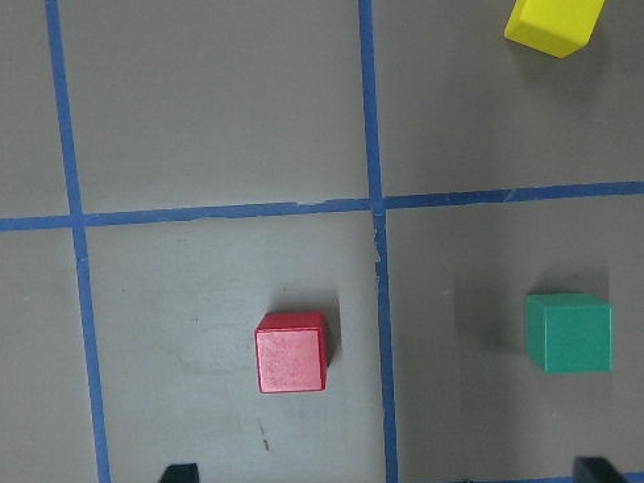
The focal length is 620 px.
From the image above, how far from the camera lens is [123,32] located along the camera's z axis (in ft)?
1.544

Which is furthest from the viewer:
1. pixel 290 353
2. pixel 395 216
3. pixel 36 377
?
pixel 36 377

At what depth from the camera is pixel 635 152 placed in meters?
0.462

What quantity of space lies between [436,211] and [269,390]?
18.7 centimetres

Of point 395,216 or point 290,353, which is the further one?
point 395,216

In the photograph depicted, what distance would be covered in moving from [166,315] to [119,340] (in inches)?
1.81

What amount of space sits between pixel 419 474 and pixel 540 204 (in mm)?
246

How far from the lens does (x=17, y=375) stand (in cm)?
52.2

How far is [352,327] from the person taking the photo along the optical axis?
1.638ft

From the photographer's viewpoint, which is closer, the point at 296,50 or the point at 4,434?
the point at 296,50

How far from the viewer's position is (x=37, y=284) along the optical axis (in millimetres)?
508

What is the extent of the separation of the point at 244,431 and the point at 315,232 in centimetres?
18.0

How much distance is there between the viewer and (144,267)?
501 mm

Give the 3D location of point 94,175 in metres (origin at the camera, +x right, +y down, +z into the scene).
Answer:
(-0.179, -0.052, 0.491)

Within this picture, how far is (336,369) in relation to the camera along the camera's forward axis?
19.92 inches

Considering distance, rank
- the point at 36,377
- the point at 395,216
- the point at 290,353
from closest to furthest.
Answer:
1. the point at 290,353
2. the point at 395,216
3. the point at 36,377

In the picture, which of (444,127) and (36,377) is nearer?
(444,127)

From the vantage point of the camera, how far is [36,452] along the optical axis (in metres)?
0.533

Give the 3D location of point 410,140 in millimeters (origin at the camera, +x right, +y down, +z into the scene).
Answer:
(68, -78, 472)

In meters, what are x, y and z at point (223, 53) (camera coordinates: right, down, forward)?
(-0.074, -0.142, 0.469)

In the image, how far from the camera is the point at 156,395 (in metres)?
0.518

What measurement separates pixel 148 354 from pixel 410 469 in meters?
0.240

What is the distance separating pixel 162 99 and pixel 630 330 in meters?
0.411
